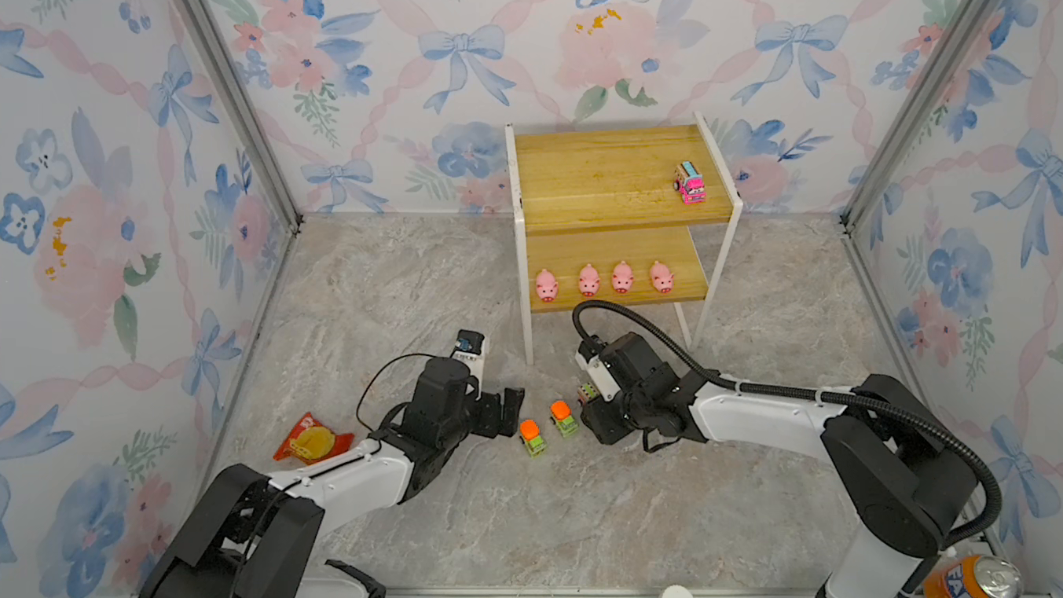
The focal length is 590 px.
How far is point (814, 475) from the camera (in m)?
0.885
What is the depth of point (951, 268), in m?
0.974
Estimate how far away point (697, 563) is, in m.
0.815
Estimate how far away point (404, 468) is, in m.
0.627
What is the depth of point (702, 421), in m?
0.654
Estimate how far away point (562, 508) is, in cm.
85.9
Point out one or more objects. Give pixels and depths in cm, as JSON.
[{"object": "orange soda can", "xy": [975, 587], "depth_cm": 69.4}]
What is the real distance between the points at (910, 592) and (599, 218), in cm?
52.3
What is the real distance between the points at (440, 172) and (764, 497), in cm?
81.7
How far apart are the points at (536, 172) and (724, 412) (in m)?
0.404
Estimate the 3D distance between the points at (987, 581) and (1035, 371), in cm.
29.7
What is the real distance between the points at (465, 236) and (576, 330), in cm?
46.4
